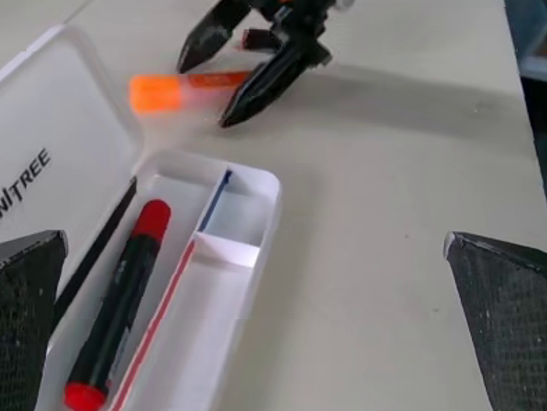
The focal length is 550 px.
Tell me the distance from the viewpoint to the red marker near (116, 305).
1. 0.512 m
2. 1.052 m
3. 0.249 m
3
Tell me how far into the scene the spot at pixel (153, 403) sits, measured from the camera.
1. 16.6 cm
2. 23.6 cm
2
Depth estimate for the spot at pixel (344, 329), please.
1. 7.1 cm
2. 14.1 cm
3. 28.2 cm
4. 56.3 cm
3
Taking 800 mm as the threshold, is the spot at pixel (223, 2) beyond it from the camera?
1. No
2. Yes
1
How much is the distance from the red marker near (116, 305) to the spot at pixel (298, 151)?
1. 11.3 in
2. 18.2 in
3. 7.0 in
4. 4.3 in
3
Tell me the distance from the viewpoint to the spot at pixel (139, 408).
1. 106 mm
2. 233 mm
2
